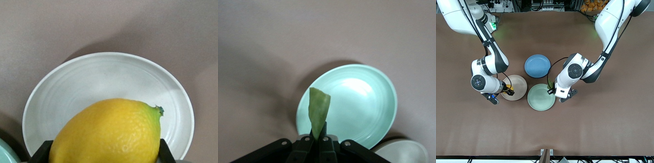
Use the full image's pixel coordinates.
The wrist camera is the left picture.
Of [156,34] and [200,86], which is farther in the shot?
[200,86]

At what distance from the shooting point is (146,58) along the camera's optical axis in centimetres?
22.0

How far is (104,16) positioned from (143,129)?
131mm

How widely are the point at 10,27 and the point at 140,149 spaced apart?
0.184m

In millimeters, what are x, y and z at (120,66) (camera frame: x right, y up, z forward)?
(13, 17, 212)

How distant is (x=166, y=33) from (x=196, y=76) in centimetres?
6.8

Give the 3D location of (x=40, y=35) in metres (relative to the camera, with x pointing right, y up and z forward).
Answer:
(-0.075, 0.051, 0.210)

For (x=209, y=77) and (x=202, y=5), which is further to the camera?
(x=209, y=77)

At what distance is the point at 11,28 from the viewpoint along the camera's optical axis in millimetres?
208

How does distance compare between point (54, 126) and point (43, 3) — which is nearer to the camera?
point (43, 3)

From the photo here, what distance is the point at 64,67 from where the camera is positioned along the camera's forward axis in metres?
0.205

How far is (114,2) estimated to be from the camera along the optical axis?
0.197m

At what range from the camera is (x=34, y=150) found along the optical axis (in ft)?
0.797

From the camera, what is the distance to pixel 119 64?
210 mm

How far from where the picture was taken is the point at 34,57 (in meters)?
0.220

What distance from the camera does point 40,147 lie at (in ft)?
0.464
